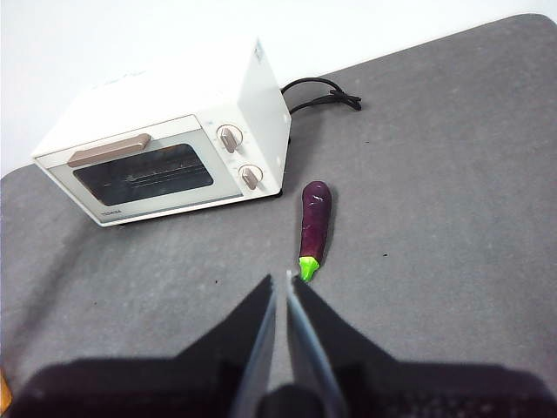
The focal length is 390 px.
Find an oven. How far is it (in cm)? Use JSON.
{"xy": [174, 113], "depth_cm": 53.6}
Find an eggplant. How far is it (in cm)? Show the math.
Position in the image: (313, 222)
Edge pixels: (301, 230), (328, 232)
Span in pixels = √((328 - 301)² + (232 - 230)²) = 27 px
Actual span ≈ 3.8 cm
Depth = focal length × actual span / span in pixels = 390 × 3.8 / 27 = 54.9 cm
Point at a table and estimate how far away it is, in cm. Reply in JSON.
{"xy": [435, 174], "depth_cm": 57.8}
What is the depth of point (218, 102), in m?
0.514
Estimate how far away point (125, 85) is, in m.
0.683
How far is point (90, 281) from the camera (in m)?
0.673
